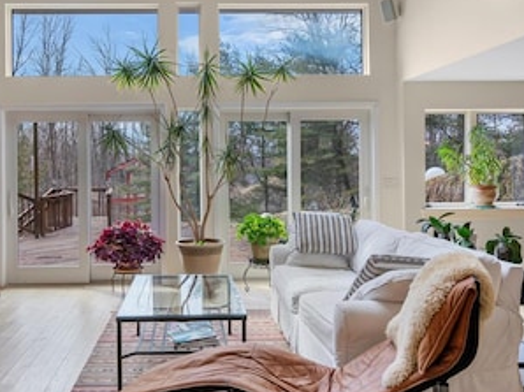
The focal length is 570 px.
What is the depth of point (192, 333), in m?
3.530
